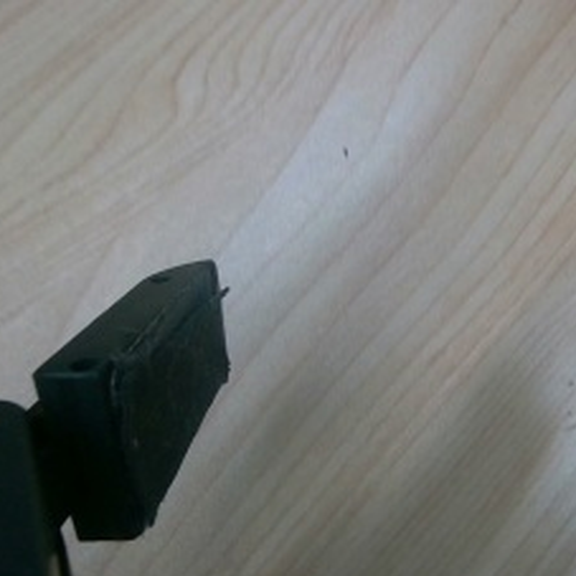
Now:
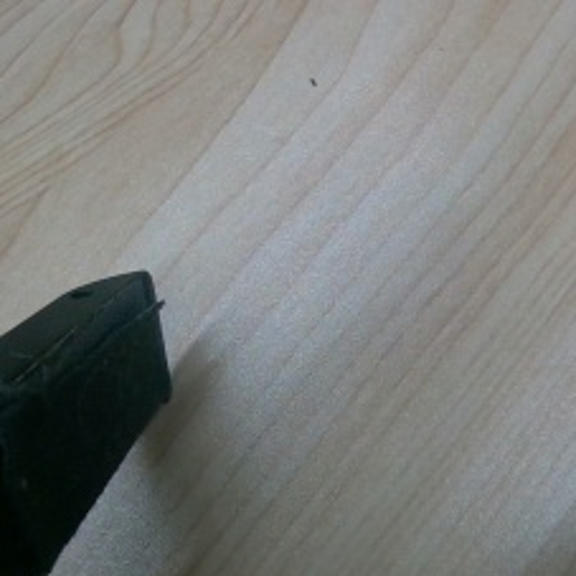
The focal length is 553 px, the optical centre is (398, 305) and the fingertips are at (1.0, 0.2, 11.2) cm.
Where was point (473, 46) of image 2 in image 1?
[485, 125]
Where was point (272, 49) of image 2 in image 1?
[310, 116]
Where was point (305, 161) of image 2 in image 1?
[336, 227]
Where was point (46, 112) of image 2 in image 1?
[113, 163]
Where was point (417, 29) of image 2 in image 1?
[437, 106]
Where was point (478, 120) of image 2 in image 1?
[485, 197]
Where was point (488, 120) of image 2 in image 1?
[493, 198]
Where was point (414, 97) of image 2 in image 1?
[433, 172]
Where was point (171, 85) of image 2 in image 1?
[222, 144]
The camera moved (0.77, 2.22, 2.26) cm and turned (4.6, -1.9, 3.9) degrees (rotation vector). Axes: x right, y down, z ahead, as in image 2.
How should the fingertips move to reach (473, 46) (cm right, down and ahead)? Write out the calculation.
In image 1: (485, 125)
Lens distortion: small
With the camera's turn undone = (485, 125) rotated by (-4.6, 1.9, -3.9) degrees = (491, 166)
Disparity in y = 166 − 46 = 120 px
Pixels from centre = 166 − 305 = -139 px
Depth = (focal length × move down − pixels from centre × move ahead) / disparity = (553 × 2.22 − (-139) × 2.26) / 120 = (1227.66 − (-314.14)) / 120 = 1541.8 / 120 = 12.8 cm
Right of the camera = (x − centre x) × depth / focal length = (473 − 398) × 12.8 / 553 = 1.7 cm
Down from the camera = (y − centre y) × depth / focal length = (46 − 305) × 12.8 / 553 = -6.0 cm
Offset = (right, down, depth) − fingertips = (1.7, -6.0, 12.8) − (1.0, 0.2, 11.2) = (0.7, -6.2, 1.6) cm
If I closed now, would that point be between the fingertips? no
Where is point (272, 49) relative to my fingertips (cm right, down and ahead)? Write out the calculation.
In image 1: (310, 116)
Lens distortion: small
With the camera's turn undone = (310, 116) rotated by (-4.6, 1.9, -3.9) degrees = (320, 171)
Disparity in y = 171 − 49 = 122 px
Pixels from centre = 171 − 305 = -134 px
Depth = (focal length × move down − pixels from centre × move ahead) / disparity = (553 × 2.22 − (-134) × 2.26) / 122 = (1227.66 − (-302.84)) / 122 = 1530.5 / 122 = 12.5 cm
Right of the camera = (x − centre x) × depth / focal length = (272 − 398) × 12.5 / 553 = -2.8 cm
Down from the camera = (y − centre y) × depth / focal length = (49 − 305) × 12.5 / 553 = -5.8 cm
Offset = (right, down, depth) − fingertips = (-2.8, -5.8, 12.5) − (1.0, 0.2, 11.2) = (-3.8, -6.0, 1.3) cm
If I closed now, would that point be between the fingertips? no
